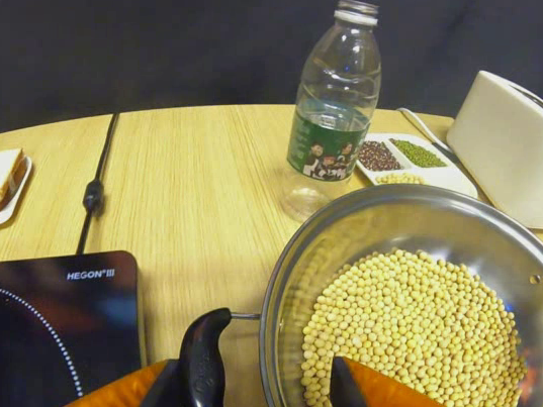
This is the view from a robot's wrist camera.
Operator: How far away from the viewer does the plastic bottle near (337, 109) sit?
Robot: 19.4 cm.
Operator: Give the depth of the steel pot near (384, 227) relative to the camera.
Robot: 22.3 cm.
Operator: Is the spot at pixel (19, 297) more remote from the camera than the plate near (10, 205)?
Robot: No.
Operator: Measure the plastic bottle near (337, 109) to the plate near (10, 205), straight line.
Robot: 29.3 cm.
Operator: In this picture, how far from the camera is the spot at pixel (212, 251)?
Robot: 23.4 cm.
